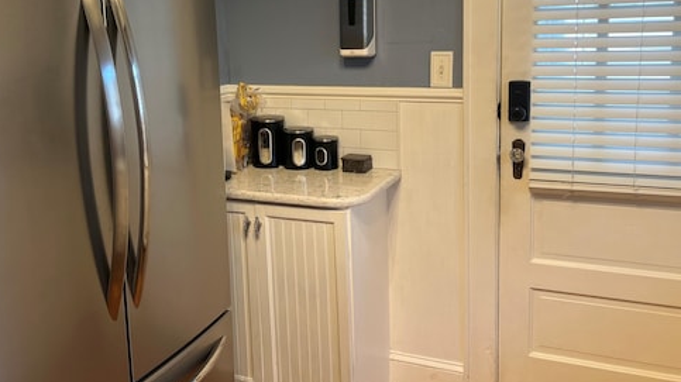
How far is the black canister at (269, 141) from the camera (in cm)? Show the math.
Opposite edges: (267, 115), (267, 168)
True size ≈ 19.8 cm
Size in the image = 168 − 115 = 53 px
Focal length ≈ 670 px
Distance = focal length × true size ÷ size in the image = 670 × 19.8 ÷ 53 = 250.3 cm
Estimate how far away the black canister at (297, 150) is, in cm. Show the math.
Opposite edges: (298, 127), (298, 169)
True size ≈ 15.6 cm
Size in the image = 169 − 127 = 42 px
Distance = focal length × true size ÷ size in the image = 670 × 15.6 ÷ 42 = 248.9 cm
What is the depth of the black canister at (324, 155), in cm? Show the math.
Opposite edges: (326, 135), (326, 170)
True size ≈ 12.8 cm
Size in the image = 170 − 135 = 35 px
Distance = focal length × true size ÷ size in the image = 670 × 12.8 ÷ 35 = 245.0 cm
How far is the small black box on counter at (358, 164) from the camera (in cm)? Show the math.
Opposite edges: (341, 163), (372, 163)
True size ≈ 11.2 cm
Size in the image = 372 − 341 = 31 px
Distance = focal length × true size ÷ size in the image = 670 × 11.2 ÷ 31 = 242.1 cm
